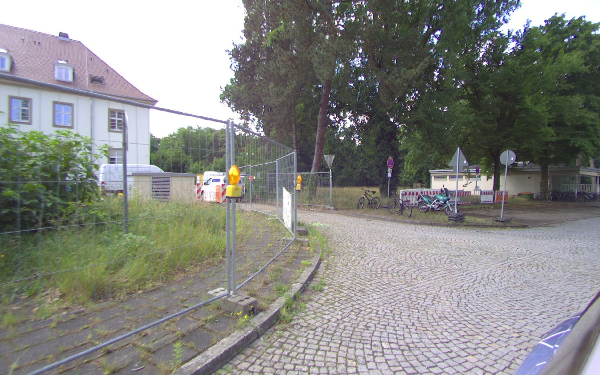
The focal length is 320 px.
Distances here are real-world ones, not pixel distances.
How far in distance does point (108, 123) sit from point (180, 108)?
33.2 metres

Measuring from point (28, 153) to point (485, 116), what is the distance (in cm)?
2753

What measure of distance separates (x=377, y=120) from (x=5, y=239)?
19509 mm

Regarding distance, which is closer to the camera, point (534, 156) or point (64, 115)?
point (64, 115)

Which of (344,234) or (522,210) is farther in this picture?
(522,210)

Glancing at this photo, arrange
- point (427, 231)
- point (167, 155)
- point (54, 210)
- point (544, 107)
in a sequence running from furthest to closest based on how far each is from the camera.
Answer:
point (167, 155), point (544, 107), point (427, 231), point (54, 210)

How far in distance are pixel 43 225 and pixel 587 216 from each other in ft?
81.8

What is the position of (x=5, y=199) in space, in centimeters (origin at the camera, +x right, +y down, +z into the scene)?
(-467, 18, 495)

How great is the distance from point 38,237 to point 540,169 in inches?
1821

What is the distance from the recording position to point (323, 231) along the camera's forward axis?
8.79 metres

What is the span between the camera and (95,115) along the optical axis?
29.9 m

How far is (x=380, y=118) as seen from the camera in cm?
2162

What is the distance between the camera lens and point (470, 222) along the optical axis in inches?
508

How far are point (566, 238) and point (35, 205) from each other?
13.4m

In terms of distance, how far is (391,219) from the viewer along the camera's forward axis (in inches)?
538

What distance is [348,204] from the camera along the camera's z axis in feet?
58.0

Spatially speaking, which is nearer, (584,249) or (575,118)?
(584,249)

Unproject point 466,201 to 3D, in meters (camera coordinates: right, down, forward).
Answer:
(12.34, 1.01, 23.86)

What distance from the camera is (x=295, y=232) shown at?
7.91 m

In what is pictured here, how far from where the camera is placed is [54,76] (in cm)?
200

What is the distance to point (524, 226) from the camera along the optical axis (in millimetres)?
13104

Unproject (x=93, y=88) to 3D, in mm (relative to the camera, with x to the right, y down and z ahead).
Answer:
(-1483, -684, 2249)

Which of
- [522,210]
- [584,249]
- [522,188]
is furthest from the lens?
[522,188]
